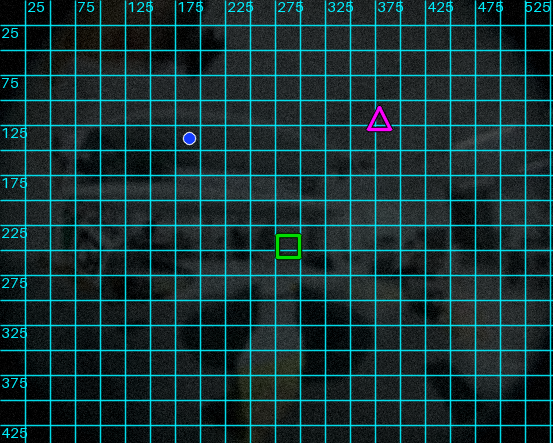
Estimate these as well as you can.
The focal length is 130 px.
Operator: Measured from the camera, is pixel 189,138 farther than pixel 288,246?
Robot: nope
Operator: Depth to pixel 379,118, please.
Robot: about 1.3 metres
